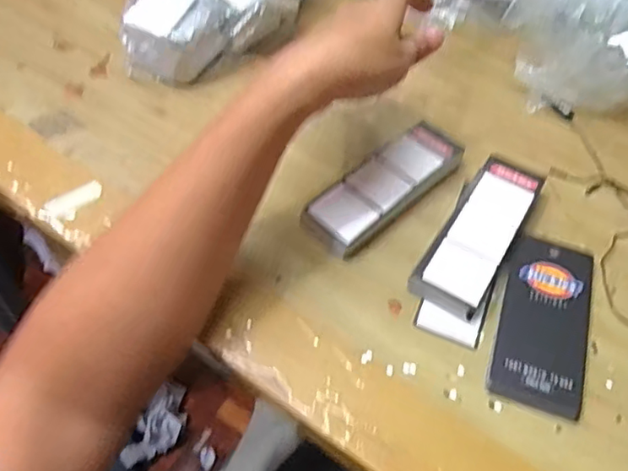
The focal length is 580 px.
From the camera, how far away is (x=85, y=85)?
0.430 meters

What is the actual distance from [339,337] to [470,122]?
209 millimetres

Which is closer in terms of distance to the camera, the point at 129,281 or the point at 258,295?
the point at 129,281

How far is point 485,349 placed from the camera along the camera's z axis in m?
0.324

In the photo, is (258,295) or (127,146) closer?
(258,295)

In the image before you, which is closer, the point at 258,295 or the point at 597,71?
the point at 258,295

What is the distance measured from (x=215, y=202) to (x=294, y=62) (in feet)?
0.257

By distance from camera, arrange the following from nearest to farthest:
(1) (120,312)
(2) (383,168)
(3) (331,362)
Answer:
(1) (120,312)
(3) (331,362)
(2) (383,168)

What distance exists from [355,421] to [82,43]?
358 millimetres

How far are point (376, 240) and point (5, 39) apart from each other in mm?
326

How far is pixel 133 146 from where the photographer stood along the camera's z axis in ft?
1.294

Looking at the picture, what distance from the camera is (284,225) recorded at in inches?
14.40

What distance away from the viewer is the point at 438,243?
34.7 cm

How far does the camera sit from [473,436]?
11.61 inches

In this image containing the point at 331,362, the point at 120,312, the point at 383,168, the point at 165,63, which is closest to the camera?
the point at 120,312

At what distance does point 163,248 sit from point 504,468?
0.647 feet

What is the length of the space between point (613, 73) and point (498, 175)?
0.135 meters

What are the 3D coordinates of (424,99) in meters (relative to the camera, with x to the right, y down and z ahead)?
(0.085, -0.105, 0.447)

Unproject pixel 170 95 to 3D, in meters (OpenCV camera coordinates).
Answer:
(-0.105, -0.103, 0.428)

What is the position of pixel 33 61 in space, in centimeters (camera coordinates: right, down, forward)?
(-21.1, -13.1, 43.9)

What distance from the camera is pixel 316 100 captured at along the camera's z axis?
292mm

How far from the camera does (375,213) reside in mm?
356

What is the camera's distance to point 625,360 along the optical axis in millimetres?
328
